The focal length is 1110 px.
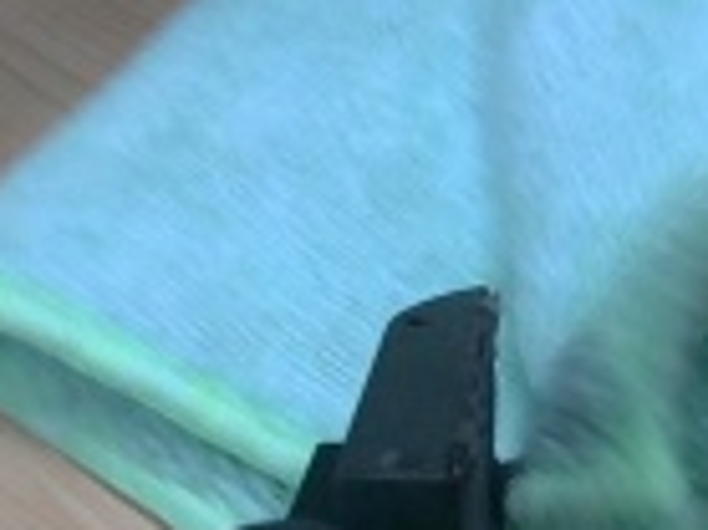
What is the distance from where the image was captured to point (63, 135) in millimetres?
182

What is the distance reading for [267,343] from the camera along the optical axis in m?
0.138

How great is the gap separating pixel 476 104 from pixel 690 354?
6.5 centimetres

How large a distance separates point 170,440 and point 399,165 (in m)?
0.051

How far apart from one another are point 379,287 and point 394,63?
0.047m

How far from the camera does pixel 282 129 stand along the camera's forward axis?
0.561 ft

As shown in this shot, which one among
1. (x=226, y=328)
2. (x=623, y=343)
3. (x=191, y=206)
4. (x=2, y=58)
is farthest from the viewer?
(x=2, y=58)

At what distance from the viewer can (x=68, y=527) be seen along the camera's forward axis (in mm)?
145

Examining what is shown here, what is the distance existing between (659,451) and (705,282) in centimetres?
2.1

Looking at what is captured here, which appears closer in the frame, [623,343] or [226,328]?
[623,343]

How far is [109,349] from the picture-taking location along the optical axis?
13.9 centimetres

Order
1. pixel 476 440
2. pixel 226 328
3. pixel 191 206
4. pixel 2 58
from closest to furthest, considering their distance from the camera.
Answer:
pixel 476 440 < pixel 226 328 < pixel 191 206 < pixel 2 58

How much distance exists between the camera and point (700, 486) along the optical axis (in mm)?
101

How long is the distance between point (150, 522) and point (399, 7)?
9.1 cm

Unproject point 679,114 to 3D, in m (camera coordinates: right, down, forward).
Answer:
(0.042, -0.019, 0.138)

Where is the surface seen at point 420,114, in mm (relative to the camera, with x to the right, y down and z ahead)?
(10, -22, 166)

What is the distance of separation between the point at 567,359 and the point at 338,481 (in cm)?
4.0

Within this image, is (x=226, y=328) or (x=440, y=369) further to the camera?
(x=226, y=328)

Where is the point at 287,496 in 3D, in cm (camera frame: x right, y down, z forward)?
(-0.7, 2.5, 12.1)

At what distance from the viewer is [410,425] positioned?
0.256 feet

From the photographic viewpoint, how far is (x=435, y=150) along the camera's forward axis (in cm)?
16.1

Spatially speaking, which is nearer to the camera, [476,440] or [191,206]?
[476,440]

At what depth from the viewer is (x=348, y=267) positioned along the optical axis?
147 millimetres
